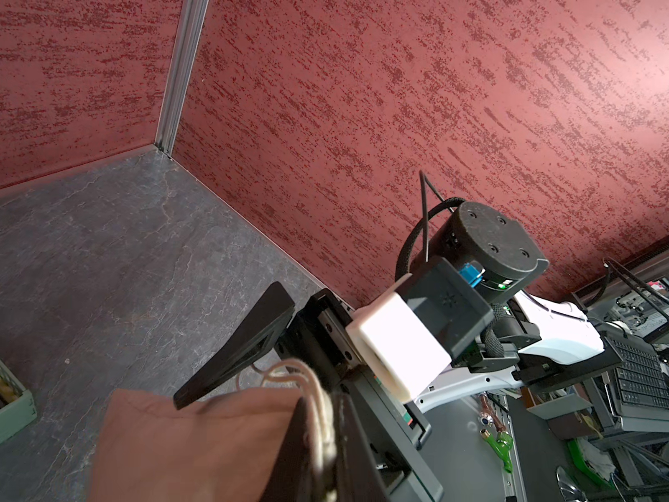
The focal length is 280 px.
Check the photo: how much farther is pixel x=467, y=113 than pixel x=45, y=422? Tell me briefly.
About 20.6cm further away.

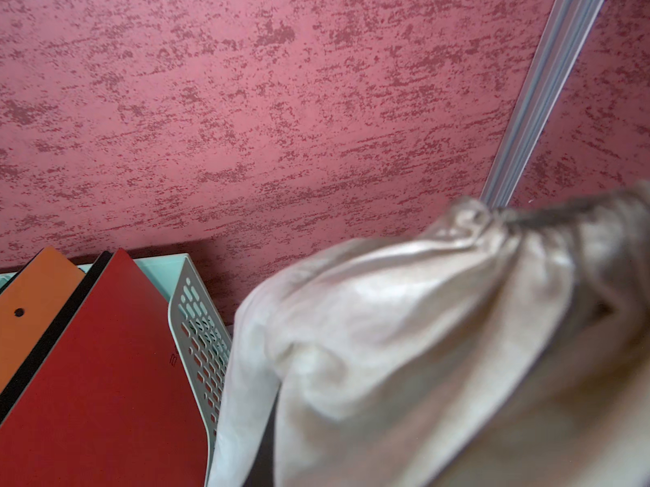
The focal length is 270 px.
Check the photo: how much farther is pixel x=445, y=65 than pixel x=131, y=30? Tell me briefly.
About 12.7cm further away.

